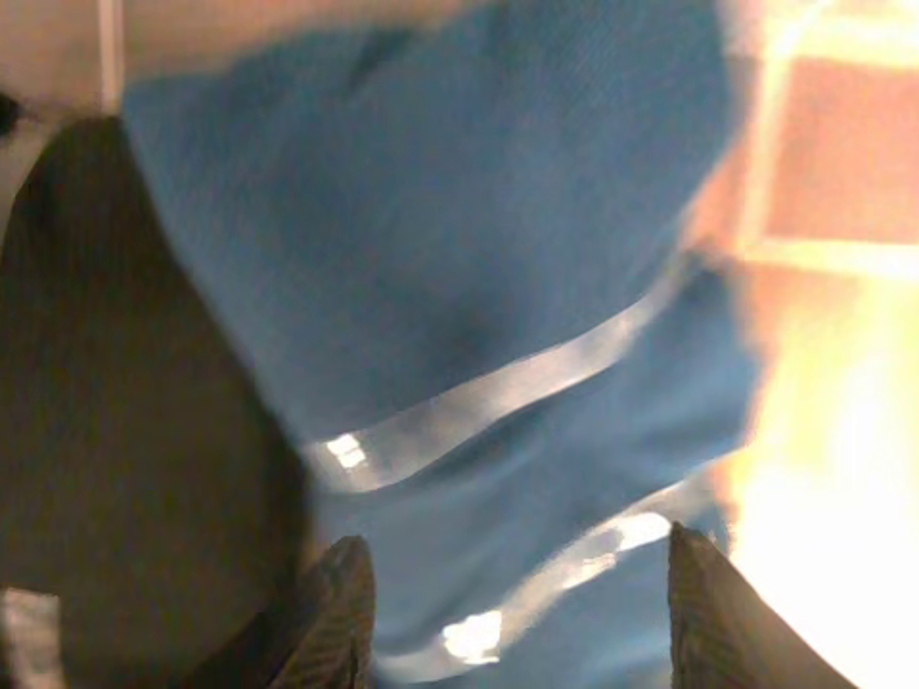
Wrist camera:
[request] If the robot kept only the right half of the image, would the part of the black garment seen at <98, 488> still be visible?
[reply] No
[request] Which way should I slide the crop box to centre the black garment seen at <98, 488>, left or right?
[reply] Left
